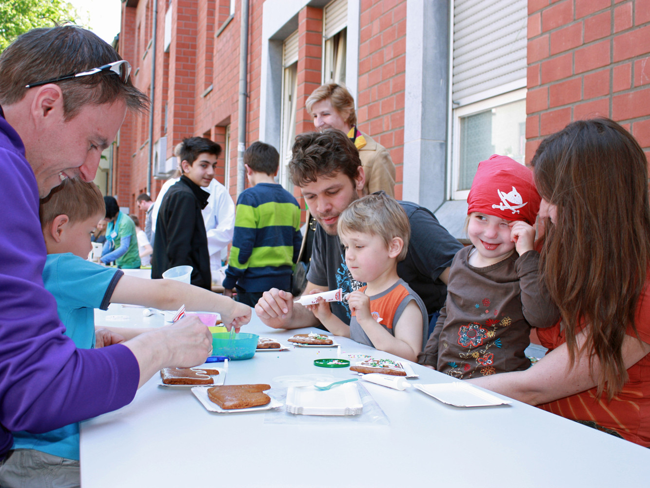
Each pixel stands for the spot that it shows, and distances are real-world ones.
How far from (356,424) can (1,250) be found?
2.23 feet

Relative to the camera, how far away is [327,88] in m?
3.59

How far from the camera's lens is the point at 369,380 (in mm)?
1335

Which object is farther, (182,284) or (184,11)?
(184,11)

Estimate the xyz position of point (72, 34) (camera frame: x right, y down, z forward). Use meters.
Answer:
(-0.55, -0.46, 1.17)

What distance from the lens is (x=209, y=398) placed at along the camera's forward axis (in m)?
1.14

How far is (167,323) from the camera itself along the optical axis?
220cm

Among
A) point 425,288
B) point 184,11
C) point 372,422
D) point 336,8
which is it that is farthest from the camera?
point 184,11

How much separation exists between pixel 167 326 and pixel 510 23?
2.86 meters

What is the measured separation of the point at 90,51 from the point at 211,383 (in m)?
0.79

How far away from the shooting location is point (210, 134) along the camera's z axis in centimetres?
951

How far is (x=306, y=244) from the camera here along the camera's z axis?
3660mm

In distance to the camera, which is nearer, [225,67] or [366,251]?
[366,251]

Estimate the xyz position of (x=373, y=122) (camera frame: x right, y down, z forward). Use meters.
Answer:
(0.38, -0.95, 4.25)

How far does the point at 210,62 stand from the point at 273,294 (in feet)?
28.9

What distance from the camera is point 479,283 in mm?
1803

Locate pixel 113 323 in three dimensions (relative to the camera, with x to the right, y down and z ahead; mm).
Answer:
(-872, 327, 2206)

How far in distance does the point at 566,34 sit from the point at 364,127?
2.08 metres

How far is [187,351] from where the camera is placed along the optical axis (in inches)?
47.9

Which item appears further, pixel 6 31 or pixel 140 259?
pixel 6 31

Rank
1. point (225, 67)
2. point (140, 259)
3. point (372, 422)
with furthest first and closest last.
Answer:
1. point (225, 67)
2. point (140, 259)
3. point (372, 422)

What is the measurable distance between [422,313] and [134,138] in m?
19.0

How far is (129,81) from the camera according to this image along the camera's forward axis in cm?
131
